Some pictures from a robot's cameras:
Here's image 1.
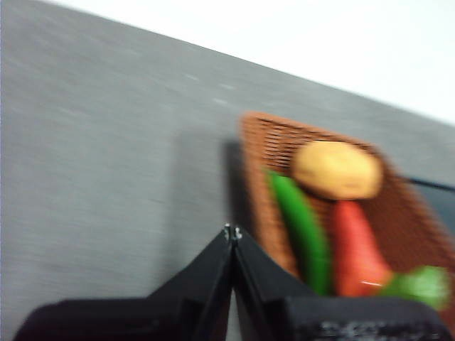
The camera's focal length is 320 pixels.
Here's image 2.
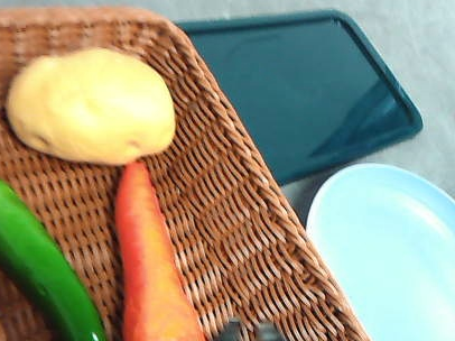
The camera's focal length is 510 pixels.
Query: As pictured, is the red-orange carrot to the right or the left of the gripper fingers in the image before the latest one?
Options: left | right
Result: right
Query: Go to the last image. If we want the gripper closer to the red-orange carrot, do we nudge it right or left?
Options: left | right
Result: left
